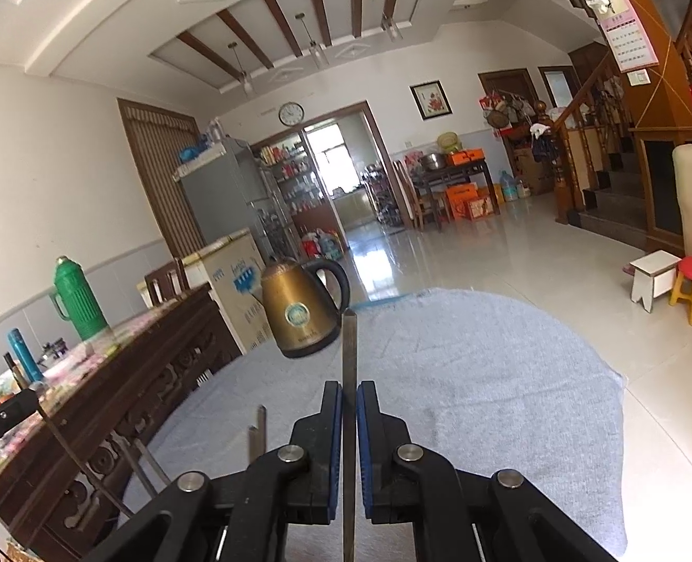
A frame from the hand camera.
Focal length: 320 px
For the spot at pixel column 582, row 375 and the spot at pixel column 600, row 430, whose distance to the camera is larger? Answer: The spot at pixel column 582, row 375.
Give me the range from the camera to the spot at pixel column 181, row 50. I need it in m. Answer: 2.12 meters.
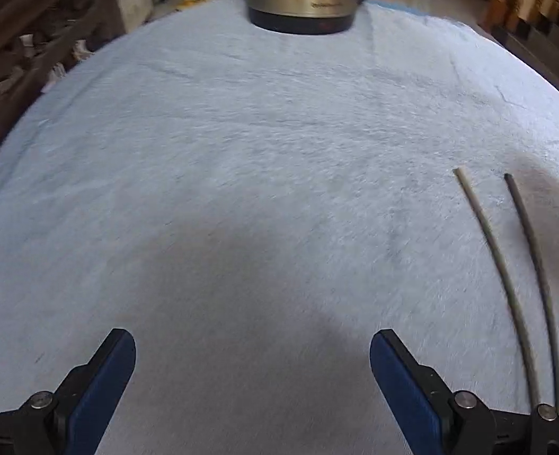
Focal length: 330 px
For the spot at pixel column 288, row 322 and the spot at pixel column 319, row 46, whose distance to the camera is larger? Answer: The spot at pixel column 319, row 46.
Give me the range from the camera to the spot at pixel column 315, row 366. I need it in m. Answer: 0.15 meters.
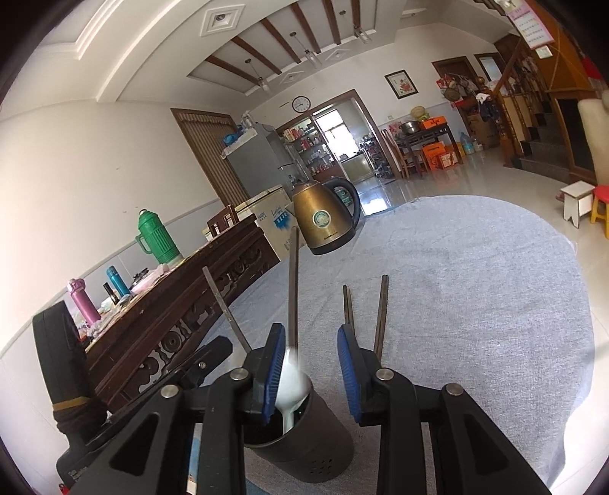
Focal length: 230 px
For the spot at pixel column 184, row 198 and the spot at pixel column 410, row 174, whose distance to the camera is larger? Answer: The spot at pixel column 410, row 174.
Give me the range from the camera to the spot at pixel column 212, row 90. I need it in m. Answer: 2.41 meters.
